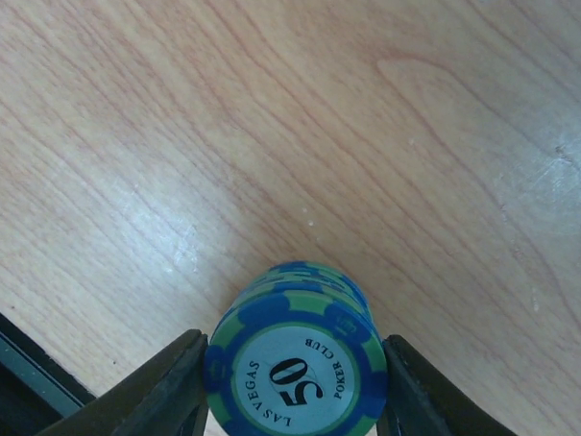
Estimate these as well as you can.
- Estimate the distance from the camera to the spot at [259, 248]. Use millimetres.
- 103 mm.
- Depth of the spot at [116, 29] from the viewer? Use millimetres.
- 96 mm.
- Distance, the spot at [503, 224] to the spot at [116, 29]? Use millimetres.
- 113 mm.
